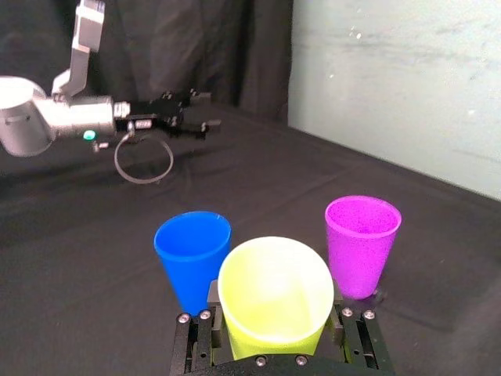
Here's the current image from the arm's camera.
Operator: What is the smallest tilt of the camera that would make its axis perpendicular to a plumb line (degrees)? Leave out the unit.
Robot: 30
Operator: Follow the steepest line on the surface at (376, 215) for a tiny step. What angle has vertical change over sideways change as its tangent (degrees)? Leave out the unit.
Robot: 84
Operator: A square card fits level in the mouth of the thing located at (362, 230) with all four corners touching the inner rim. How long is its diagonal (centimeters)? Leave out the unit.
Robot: 6.2
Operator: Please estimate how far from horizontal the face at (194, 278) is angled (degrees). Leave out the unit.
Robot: 81
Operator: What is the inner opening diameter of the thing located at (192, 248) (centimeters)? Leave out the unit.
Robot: 6.0
